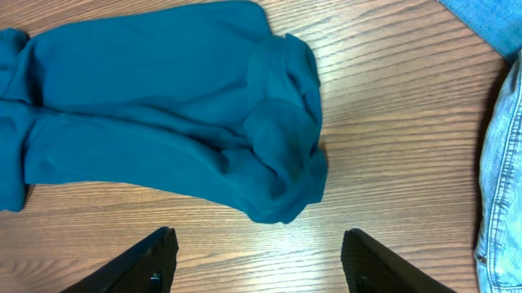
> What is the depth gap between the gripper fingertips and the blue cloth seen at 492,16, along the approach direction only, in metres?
0.22 m
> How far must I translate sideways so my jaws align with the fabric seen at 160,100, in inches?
left: 5 in
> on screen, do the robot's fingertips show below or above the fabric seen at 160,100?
below
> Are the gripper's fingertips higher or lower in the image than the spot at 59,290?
higher
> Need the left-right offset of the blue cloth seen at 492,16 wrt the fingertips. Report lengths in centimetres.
right: 23 cm
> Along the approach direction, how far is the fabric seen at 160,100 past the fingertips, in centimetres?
27 cm
